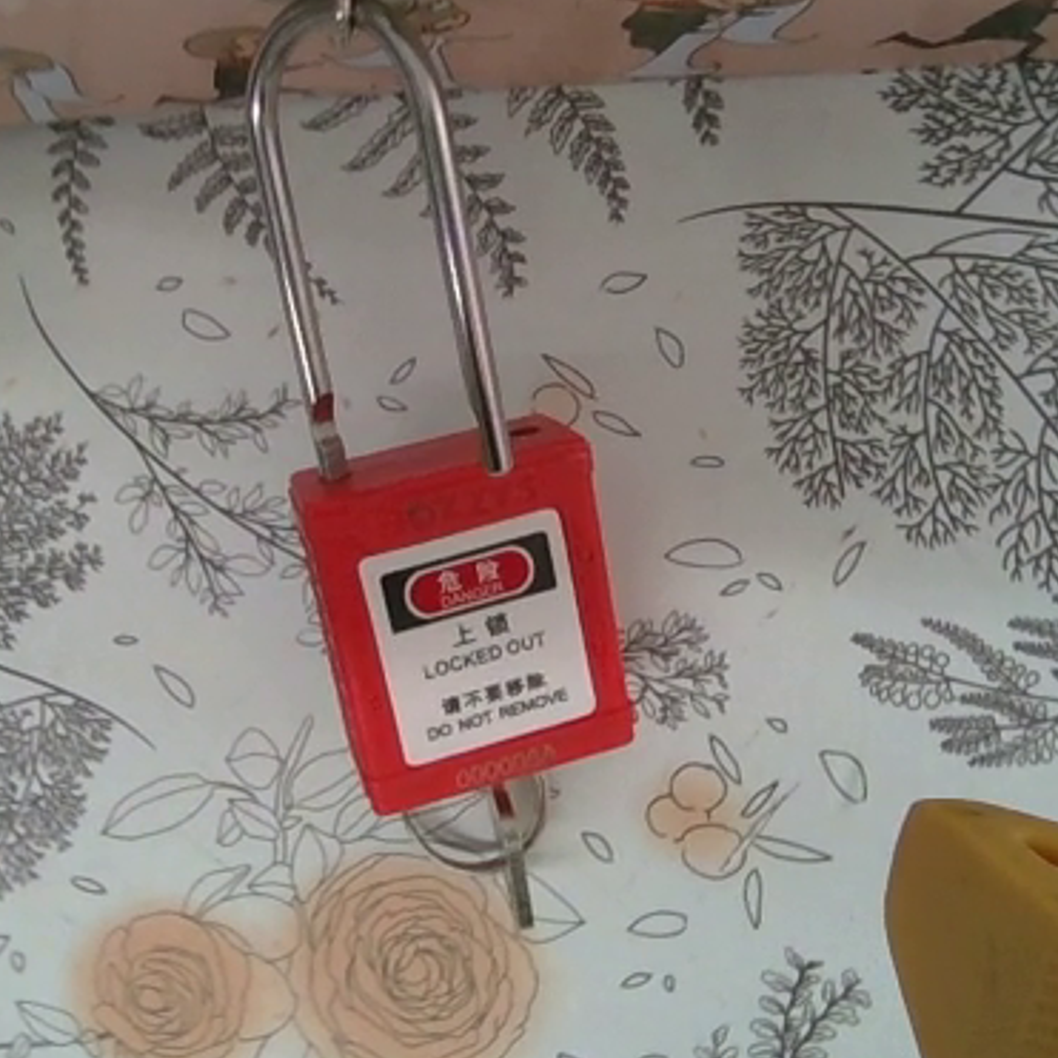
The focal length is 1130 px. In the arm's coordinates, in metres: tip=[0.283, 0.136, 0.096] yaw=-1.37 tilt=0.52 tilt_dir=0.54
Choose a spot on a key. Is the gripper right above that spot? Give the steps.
Key: pixel (506, 856)
Spot straight below the gripper: (508, 720)
Offset right in the image ≈ -0.004 m
Offset up in the image ≈ -0.028 m
Image right, in the arm's axes = (cos(yaw), sin(yaw)) = (cos(-1.37), sin(-1.37)) = (0.199, -0.980)
Image up, in the arm's axes = (-sin(yaw), cos(yaw)) = (0.980, 0.199)
Move = offset right * image right + offset up * image up = -0.004 * (0.199, -0.980) + (-0.028) * (0.980, 0.199) = (-0.028, -0.002) m
Goal = tip + move = (0.283, 0.136) + (-0.028, -0.002) = (0.255, 0.134) m
Length of the move = sqrt((-0.028)^2 + (-0.002)^2) = 0.028 m
Lined up (within 0.02 m)? 0.028 >= 0.02, so no
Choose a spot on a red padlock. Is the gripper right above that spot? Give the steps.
Red padlock: pixel (463, 620)
Spot straight below the gripper: (508, 720)
Offset right in the image ≈ -0.005 m
Offset up in the image ≈ 0.013 m
Image right, in the arm's axes = (cos(yaw), sin(yaw)) = (cos(-1.37), sin(-1.37)) = (0.199, -0.980)
Image up, in the arm's axes = (-sin(yaw), cos(yaw)) = (0.980, 0.199)
Move = offset right * image right + offset up * image up = -0.005 * (0.199, -0.980) + 0.013 * (0.980, 0.199) = (0.012, 0.007) m
Goal = tip + move = (0.283, 0.136) + (0.012, 0.007) = (0.295, 0.143) m
Length of the move = sqrt(0.012^2 + 0.007^2) = 0.014 m
Lined up (within 0.02 m)? 0.014 < 0.02, so yes
